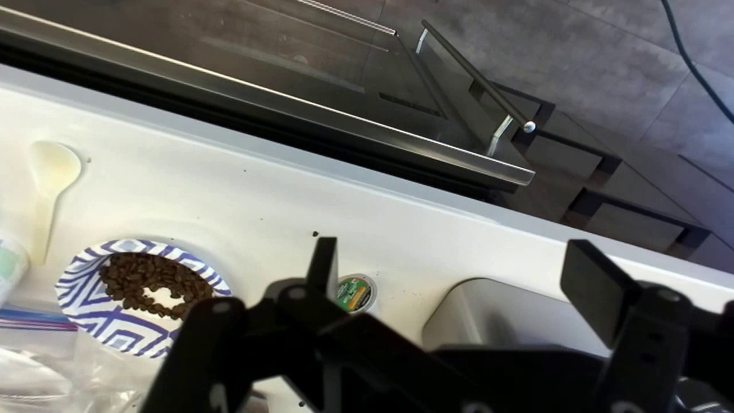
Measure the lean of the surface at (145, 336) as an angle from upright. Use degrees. 36
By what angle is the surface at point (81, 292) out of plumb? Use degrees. 30
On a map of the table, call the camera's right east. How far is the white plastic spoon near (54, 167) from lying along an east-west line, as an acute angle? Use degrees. 67
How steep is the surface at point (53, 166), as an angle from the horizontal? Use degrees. 3
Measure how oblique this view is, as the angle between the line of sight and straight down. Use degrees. 33
